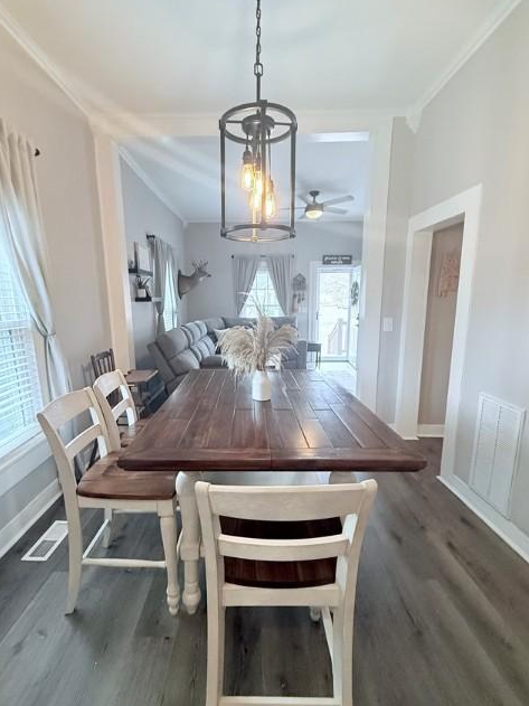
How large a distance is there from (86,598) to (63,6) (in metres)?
3.08

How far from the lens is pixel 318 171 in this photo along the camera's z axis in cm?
444

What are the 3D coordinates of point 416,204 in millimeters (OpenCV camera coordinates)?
(1265, -1245, 2965)

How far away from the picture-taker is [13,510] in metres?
1.81

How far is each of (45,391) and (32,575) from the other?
1.06 meters

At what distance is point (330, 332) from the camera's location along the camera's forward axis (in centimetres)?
776

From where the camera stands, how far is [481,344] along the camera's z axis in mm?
2222

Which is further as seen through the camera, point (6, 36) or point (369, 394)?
point (369, 394)

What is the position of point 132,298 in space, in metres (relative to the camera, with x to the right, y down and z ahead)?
(-1.57, -0.63, 3.85)

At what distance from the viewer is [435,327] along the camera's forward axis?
3244 millimetres

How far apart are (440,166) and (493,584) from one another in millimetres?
2715

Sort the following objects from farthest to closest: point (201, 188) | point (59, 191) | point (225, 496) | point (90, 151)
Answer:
point (201, 188), point (90, 151), point (59, 191), point (225, 496)

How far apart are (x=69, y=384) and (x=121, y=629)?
146cm

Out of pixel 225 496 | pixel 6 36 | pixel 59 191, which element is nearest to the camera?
pixel 225 496

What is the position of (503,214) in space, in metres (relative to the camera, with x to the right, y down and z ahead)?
(1.35, -0.78, 2.04)

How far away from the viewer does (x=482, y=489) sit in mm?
2157

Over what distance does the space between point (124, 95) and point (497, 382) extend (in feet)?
11.1

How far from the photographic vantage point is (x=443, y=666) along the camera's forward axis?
126 centimetres

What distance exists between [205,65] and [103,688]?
11.2 feet

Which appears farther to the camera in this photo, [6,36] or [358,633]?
[6,36]

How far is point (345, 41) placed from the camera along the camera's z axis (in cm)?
220

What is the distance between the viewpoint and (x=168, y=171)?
4.28 meters

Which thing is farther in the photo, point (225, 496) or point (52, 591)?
point (52, 591)
